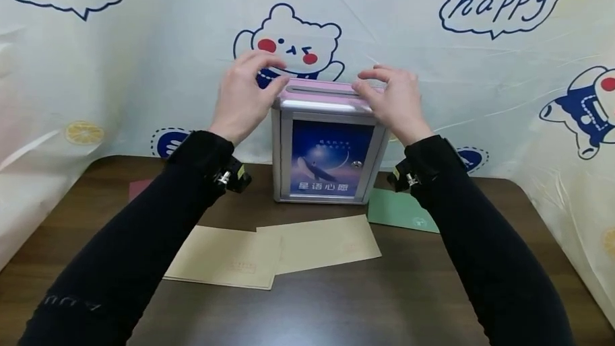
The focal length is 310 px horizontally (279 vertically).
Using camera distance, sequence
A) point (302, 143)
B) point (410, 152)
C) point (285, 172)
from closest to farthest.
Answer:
point (410, 152)
point (302, 143)
point (285, 172)

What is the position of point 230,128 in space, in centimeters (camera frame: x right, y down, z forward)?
(-9.4, -6.2, 40.3)

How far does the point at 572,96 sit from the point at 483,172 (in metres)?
0.266

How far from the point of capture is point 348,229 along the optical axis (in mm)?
633

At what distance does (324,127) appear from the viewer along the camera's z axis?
1.708ft

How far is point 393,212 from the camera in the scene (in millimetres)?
671

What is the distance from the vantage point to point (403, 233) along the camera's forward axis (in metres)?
0.628

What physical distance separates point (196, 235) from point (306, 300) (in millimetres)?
239

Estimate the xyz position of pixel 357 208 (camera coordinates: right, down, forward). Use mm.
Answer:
(110, 85, 676)

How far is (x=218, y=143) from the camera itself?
0.378m

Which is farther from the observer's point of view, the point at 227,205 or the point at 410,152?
the point at 227,205

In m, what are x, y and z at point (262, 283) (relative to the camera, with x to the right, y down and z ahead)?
(-0.074, 0.204, 0.540)

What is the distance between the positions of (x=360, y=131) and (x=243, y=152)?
335 millimetres

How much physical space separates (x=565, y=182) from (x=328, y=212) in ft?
1.715

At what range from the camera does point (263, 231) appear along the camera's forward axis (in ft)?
2.026

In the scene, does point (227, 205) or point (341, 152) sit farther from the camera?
point (227, 205)

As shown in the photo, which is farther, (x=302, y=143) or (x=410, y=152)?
(x=302, y=143)

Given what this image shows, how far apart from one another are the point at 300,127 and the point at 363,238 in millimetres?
277

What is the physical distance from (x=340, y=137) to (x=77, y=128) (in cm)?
49.2

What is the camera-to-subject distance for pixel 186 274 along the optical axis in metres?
0.551

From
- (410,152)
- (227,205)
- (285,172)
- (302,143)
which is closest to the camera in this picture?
(410,152)

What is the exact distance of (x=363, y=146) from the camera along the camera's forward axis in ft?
1.802

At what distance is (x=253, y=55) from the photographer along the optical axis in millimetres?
422
